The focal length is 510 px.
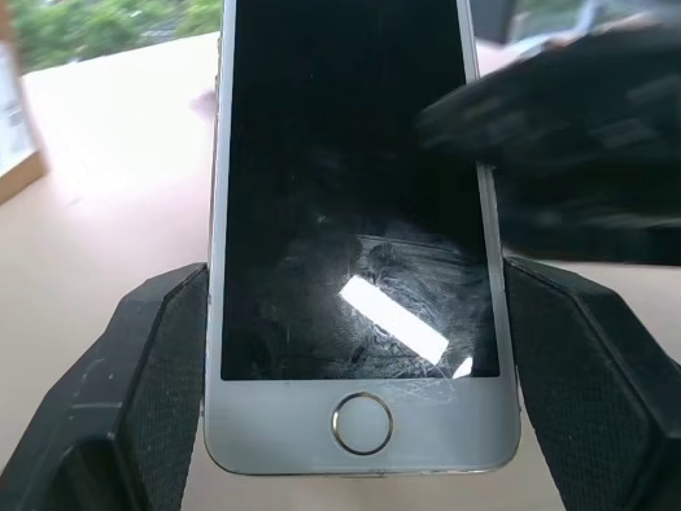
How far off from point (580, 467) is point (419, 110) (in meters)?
0.07

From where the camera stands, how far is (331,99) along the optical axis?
111 millimetres

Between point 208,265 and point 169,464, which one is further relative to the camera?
point 208,265

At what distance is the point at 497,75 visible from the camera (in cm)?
10.2

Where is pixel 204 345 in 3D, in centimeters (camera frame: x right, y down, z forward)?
(-2.5, 1.6, 9.1)

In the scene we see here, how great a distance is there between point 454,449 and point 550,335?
0.03m

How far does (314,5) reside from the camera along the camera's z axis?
0.12m

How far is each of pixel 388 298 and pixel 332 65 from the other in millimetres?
55

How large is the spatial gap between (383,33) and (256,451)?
94 millimetres

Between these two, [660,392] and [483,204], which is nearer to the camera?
[660,392]

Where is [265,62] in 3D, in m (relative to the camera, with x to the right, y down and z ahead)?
(-0.017, -0.044, 0.114)

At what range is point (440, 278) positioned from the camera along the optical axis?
0.10m

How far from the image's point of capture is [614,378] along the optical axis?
0.06 metres

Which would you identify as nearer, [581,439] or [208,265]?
[581,439]

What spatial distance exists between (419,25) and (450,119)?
0.094 ft

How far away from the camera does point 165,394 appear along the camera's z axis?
0.07 metres

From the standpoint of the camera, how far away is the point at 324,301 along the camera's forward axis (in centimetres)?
9.6

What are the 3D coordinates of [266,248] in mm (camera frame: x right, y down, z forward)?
(-14, -1, 99)

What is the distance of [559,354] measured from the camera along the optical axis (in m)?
0.08

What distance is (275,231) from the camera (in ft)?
0.33

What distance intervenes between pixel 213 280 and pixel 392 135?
0.05 metres
